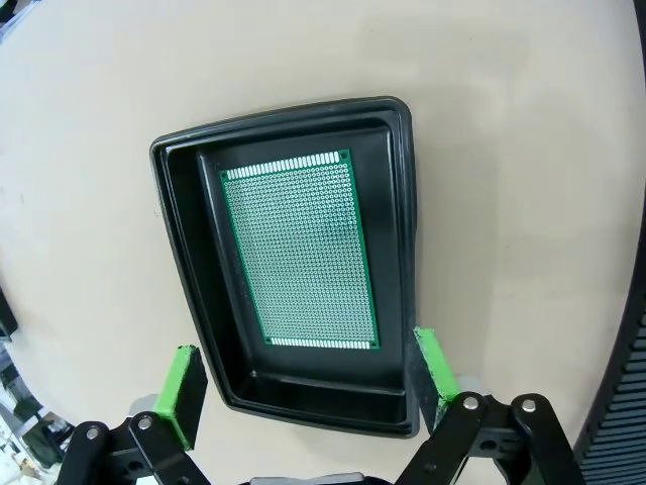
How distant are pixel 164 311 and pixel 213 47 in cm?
20.0

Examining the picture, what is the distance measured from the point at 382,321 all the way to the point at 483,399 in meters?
0.120

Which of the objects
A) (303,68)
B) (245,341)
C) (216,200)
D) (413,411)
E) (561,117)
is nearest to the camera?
(561,117)

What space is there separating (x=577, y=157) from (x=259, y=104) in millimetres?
167

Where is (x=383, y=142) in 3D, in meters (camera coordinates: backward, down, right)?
(-0.172, -0.052, 0.029)

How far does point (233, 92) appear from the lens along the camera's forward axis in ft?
0.618

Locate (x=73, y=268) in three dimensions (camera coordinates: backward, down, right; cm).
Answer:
(-30.2, 1.8, -24.8)

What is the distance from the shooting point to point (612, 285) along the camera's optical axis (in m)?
0.157

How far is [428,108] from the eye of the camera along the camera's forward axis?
16.1cm

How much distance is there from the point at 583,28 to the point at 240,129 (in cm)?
17.6

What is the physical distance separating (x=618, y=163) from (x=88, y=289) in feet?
1.376

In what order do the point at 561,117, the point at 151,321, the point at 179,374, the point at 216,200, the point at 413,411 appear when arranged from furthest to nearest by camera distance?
1. the point at 151,321
2. the point at 216,200
3. the point at 413,411
4. the point at 561,117
5. the point at 179,374

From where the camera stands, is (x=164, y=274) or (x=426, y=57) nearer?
(x=426, y=57)

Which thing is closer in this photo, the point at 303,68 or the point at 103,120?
the point at 303,68

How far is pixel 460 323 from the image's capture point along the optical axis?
19.5 cm

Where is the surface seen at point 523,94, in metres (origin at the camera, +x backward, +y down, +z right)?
(-0.143, -0.073, 0.093)

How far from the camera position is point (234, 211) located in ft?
0.698

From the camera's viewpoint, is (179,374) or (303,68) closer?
(179,374)

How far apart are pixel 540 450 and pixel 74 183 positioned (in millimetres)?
346

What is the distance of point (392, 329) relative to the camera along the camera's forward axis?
20.9 cm

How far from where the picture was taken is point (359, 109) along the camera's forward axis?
0.466ft

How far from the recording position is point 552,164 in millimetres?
149

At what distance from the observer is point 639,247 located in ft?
0.468
